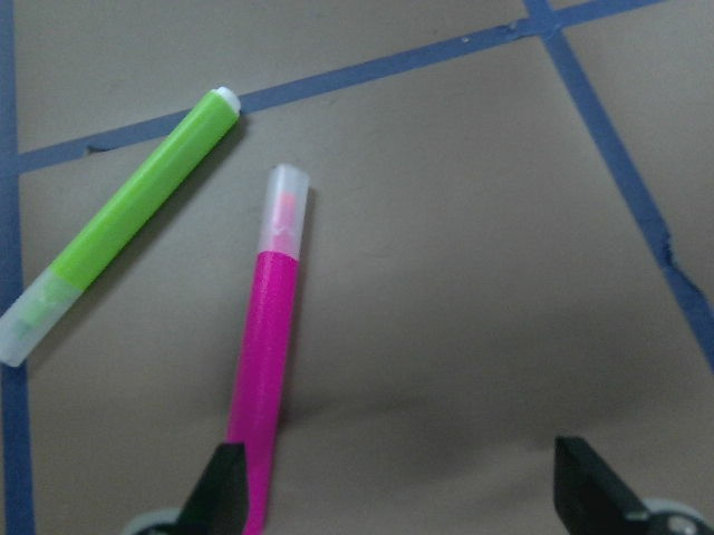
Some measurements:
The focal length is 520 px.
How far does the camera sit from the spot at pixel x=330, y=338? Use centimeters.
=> about 18.6 cm
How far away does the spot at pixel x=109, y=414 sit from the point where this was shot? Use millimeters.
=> about 184 mm
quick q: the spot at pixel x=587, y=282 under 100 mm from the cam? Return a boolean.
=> false
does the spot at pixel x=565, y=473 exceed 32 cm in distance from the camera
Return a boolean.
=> false
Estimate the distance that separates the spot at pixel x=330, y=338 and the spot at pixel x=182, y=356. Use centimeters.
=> about 5.5 cm
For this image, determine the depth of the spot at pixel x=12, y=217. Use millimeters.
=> about 215 mm
